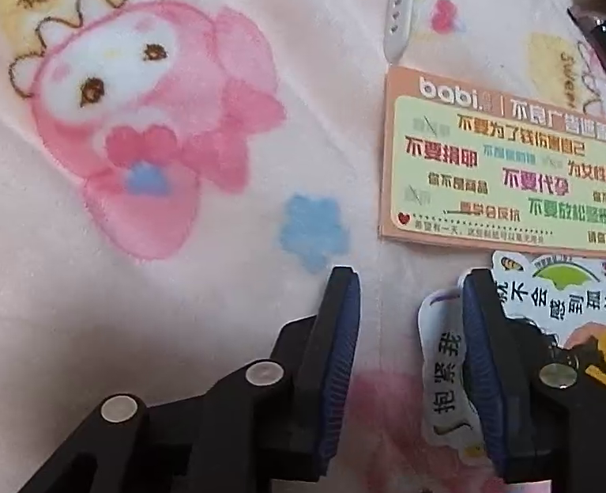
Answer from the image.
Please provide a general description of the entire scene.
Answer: A black gripper with two jaws is positioned above a soft, pale pink fabric decorated with cartoon characters. Several printed paper items bearing Chinese text lie on the right side, and a white strap-like item with small holes is visible at the top edge.
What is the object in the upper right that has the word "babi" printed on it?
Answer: It is a printed card with Chinese text and an orange border.
What distance separates the point seen at x=568, y=316 from the orange printed card seen at x=517, y=166? Roughly is fine.
Answer: about 5 cm
Camera-to-surface at x=397, y=404 range? Roughly is fine.
Answer: about 13 cm
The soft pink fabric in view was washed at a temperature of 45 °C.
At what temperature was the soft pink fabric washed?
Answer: 45 °C
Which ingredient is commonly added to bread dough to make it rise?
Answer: Yeast
Who's farther from the camera here, the orange printed card seen at x=517, y=166 or the surface at x=13, y=116?
Answer: the orange printed card seen at x=517, y=166
camera to the point seen at x=568, y=316 distance pls
Roughly is fine.
Answer: about 14 cm
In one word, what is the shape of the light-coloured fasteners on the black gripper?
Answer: Round
